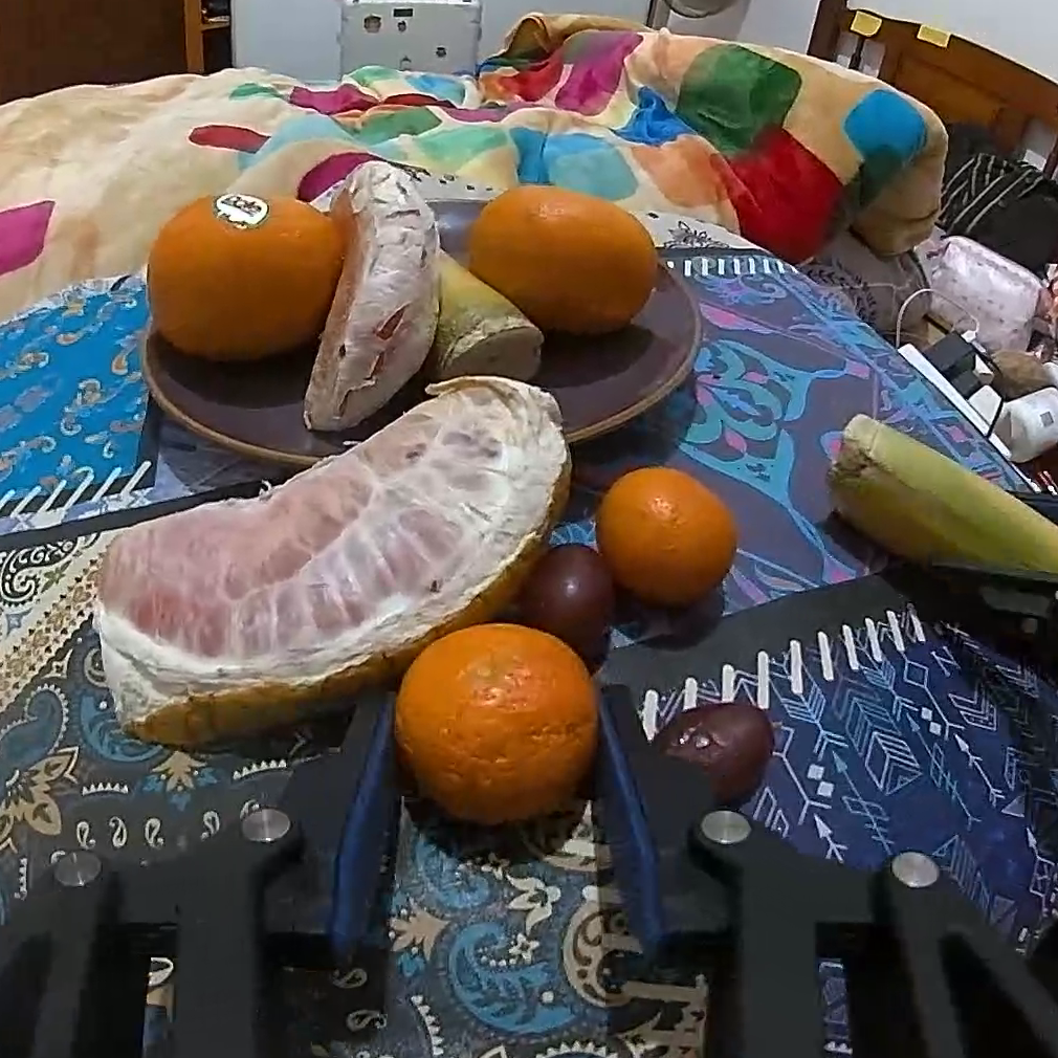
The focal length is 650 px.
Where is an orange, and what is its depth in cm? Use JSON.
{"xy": [498, 721], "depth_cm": 10.0}
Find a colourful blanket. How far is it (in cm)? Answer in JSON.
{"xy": [602, 108], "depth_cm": 70.7}
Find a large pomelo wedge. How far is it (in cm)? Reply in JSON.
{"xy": [330, 579], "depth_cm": 11.8}
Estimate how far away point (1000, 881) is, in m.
0.098
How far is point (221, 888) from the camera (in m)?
0.063
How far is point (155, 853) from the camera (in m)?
0.102
